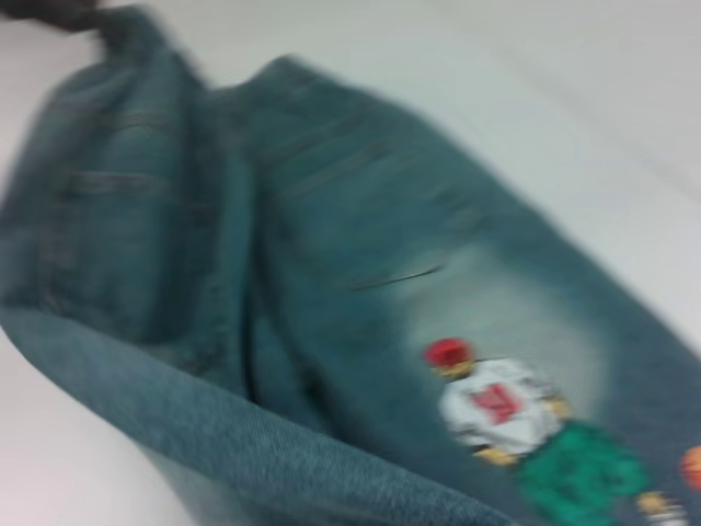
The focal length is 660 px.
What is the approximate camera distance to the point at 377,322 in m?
0.393

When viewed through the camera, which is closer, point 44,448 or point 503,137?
point 44,448

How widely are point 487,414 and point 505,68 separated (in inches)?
13.92

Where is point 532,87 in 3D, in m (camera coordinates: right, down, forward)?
(0.148, -0.151, 0.566)

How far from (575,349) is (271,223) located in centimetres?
21.6

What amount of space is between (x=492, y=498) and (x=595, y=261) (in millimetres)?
176

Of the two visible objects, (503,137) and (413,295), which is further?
(503,137)

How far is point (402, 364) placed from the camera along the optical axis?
37.2 centimetres

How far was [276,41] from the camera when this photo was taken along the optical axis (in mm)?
648

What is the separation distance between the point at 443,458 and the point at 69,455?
195 mm

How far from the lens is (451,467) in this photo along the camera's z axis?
1.084 feet

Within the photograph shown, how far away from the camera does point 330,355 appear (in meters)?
0.377

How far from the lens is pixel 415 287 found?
1.347 feet

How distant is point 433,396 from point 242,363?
109 mm

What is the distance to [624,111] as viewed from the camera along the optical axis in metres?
0.535

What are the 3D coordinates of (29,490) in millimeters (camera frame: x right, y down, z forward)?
(-166, 114, 339)

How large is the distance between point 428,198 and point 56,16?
46.4 cm

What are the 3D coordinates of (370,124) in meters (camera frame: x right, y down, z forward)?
(0.010, -0.111, 0.527)

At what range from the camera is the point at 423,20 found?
0.656 m

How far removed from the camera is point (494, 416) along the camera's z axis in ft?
1.139
